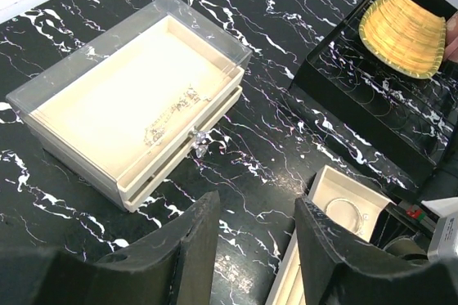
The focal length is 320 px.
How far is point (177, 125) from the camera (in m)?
0.399
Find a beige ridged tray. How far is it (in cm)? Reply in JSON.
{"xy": [349, 204], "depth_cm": 47.3}
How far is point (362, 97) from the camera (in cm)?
57.6
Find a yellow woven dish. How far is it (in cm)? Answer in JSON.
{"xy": [401, 32], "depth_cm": 63.2}
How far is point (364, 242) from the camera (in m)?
0.095
